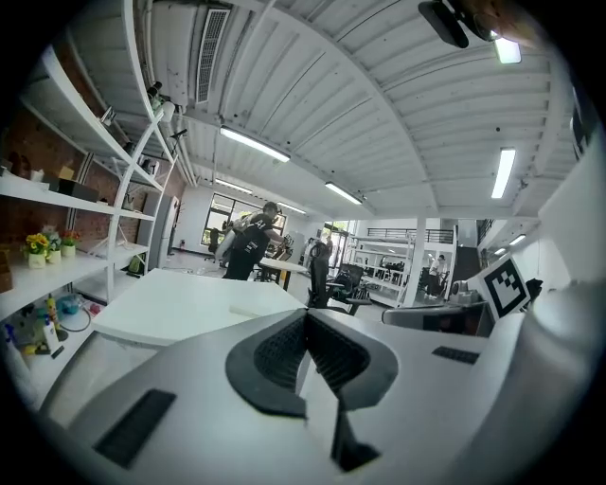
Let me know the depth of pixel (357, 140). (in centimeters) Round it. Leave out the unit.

195

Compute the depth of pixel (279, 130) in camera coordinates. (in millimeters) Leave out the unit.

2062

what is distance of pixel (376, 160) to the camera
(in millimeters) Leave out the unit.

2277

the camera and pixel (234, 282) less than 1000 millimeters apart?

Yes.

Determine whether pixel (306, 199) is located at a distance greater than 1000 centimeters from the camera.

No.

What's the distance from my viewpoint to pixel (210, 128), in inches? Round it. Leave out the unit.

81

